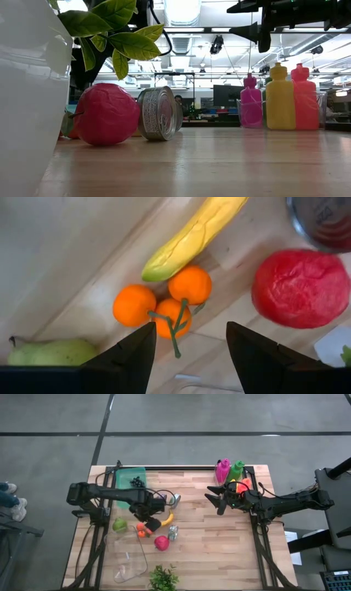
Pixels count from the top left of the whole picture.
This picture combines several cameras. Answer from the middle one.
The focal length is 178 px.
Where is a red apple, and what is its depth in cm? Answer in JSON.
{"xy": [301, 287], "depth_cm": 14.4}
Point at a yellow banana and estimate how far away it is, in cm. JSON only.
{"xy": [191, 235], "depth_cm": 14.0}
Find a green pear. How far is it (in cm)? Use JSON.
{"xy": [49, 353], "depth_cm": 17.2}
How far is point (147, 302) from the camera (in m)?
0.17
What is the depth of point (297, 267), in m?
0.14
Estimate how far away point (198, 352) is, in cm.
26.0
